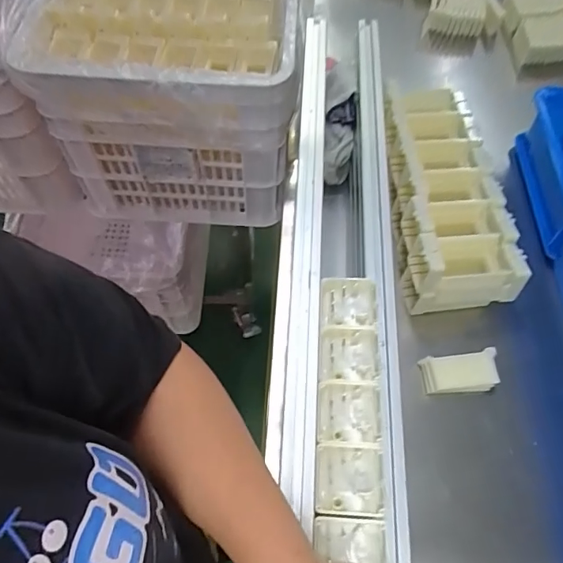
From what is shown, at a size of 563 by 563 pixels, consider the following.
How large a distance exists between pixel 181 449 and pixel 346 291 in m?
0.21

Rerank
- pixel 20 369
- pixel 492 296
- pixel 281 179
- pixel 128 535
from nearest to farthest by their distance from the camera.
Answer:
1. pixel 20 369
2. pixel 128 535
3. pixel 492 296
4. pixel 281 179

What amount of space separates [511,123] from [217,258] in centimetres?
94.0

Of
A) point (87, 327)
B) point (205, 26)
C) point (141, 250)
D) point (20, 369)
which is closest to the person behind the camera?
point (20, 369)

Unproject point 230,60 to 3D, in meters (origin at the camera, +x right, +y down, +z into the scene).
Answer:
(-0.076, -0.329, 0.700)

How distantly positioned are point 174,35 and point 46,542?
2.131 feet

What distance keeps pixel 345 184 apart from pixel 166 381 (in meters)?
0.42

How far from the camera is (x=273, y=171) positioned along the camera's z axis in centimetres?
74.2

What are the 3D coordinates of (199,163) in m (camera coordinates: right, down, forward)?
(-0.127, -0.184, 0.731)

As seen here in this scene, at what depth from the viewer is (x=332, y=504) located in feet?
1.19

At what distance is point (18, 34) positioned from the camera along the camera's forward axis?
25.26 inches

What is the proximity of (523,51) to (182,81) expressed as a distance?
2.073 feet

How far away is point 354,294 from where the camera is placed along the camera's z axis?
0.45 meters

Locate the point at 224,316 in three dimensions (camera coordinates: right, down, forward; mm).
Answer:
(-170, 104, 1393)

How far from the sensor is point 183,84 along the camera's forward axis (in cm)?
57.5

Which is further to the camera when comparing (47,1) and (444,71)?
(444,71)

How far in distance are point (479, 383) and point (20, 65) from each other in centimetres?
66.0

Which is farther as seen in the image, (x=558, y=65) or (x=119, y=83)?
(x=558, y=65)

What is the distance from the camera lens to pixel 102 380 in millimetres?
266

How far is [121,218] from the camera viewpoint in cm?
85.8

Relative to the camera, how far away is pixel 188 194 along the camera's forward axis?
0.81 meters

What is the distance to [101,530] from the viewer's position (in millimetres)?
218
